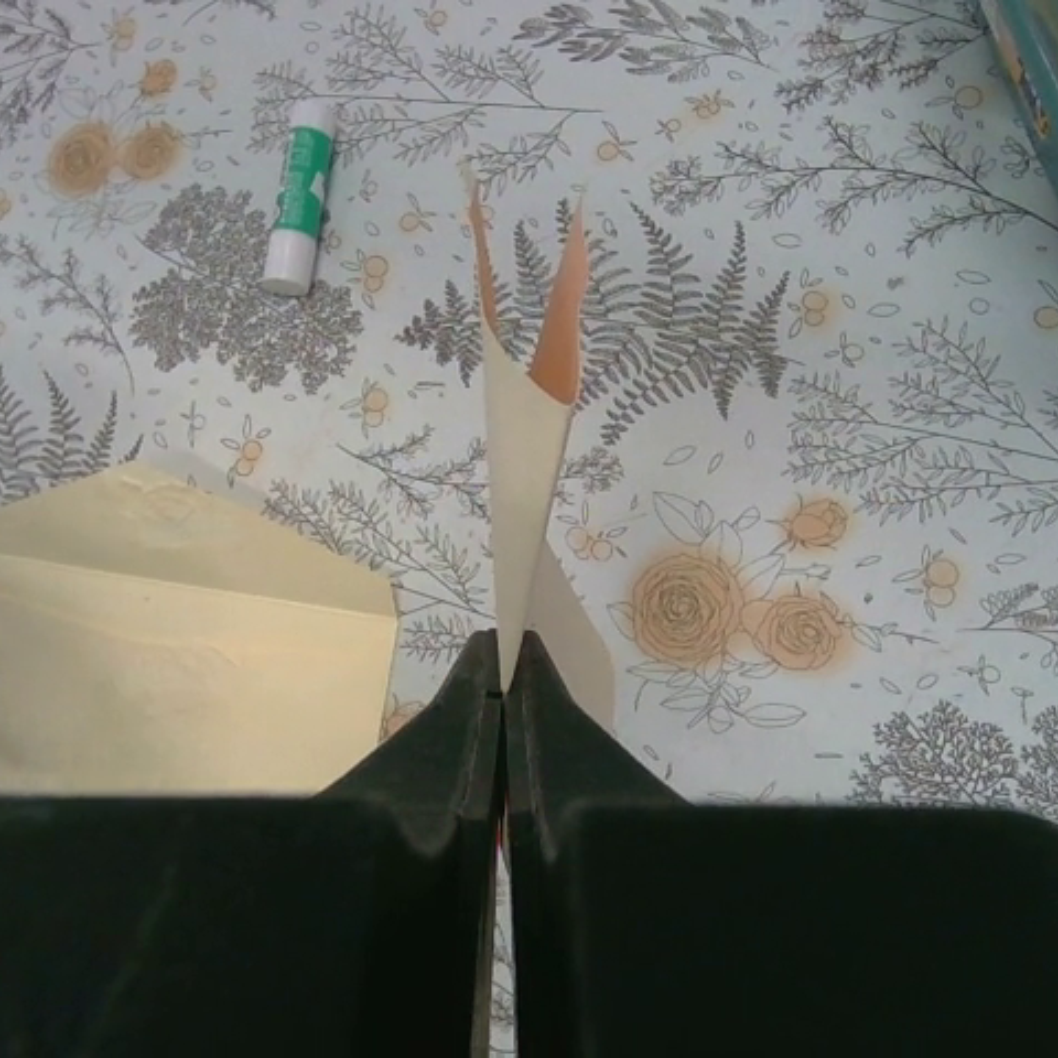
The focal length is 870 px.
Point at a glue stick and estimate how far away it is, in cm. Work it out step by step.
Position in the image: (289, 263)
Edge pixels: (284, 294), (317, 101)
Apparent size = √((317 - 284)² + (294 - 101)²) = 196 px
Real size ≈ 8.8 cm
Distance from the camera = focal length · real size / apparent size = 870 · 8.8 / 196 = 39.1 cm
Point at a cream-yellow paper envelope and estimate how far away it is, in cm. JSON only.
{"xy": [164, 640], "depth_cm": 37.5}
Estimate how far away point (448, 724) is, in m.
0.10
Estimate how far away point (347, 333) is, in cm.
37.2
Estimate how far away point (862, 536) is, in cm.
30.6
